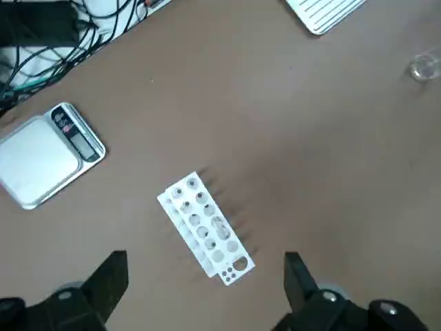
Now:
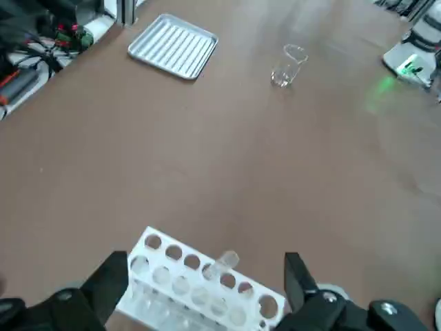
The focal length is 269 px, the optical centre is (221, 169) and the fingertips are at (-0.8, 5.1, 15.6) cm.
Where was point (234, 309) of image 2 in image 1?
[218, 251]
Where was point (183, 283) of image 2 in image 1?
[197, 219]
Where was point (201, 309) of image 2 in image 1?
[199, 239]
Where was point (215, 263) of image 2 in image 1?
[223, 220]
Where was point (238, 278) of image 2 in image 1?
[232, 237]
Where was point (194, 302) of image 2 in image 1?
[197, 233]
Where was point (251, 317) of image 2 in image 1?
[225, 261]
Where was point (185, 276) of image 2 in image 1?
[199, 215]
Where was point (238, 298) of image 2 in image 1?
[224, 247]
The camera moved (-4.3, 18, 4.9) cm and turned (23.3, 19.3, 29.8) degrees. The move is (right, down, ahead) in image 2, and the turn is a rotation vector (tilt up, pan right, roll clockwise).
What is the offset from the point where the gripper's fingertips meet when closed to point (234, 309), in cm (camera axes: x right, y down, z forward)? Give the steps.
In image 1: (218, 251)
Lens distortion: small
Corrected for the turn = (218, 251) rotated by (-23.3, -19.3, -29.8) degrees = (203, 412)
Shift in y = 412 − 309 = 103 px
Pixels from centre = 412 − 169 = 243 px
Depth = (focal length × move down − pixels from centre × move ahead) ÷ shift = (269 × 18 − 243 × 4.9) ÷ 103 = (4842 − 1190.7) ÷ 103 = 3651.3 ÷ 103 = 35.4 cm
Right of the camera ≈ 1.7 cm
Down from the camera ≈ 18.6 cm
Offset = (right, down, depth) − fingertips = (1.7, 18.6, 35.4) − (-0.8, 5.1, 15.6) = (2.5, 13.5, 19.8) cm
Between the fingers? no
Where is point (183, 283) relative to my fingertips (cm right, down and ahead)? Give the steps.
In image 1: (197, 219)
Lens distortion: small
Corrected for the turn = (197, 219) rotated by (-23.3, -19.3, -29.8) degrees = (159, 390)
Shift in y = 390 − 283 = 107 px
Pixels from centre = 390 − 169 = 221 px
Depth = (focal length × move down − pixels from centre × move ahead) ÷ shift = (269 × 18 − 221 × 4.9) ÷ 107 = (4842 − 1082.9) ÷ 107 = 3759.1 ÷ 107 = 35.1 cm
Right of the camera = (x − centre x) × depth ÷ focal length = (183 − 221) × 35.1 ÷ 269 = -5.0 cm
Down from the camera = (y − centre y) × depth ÷ focal length = (283 − 169) × 35.1 ÷ 269 = 14.9 cm
Offset = (right, down, depth) − fingertips = (-5.0, 14.9, 35.1) − (-0.8, 5.1, 15.6) = (-4.2, 9.8, 19.5) cm
Between the fingers? no
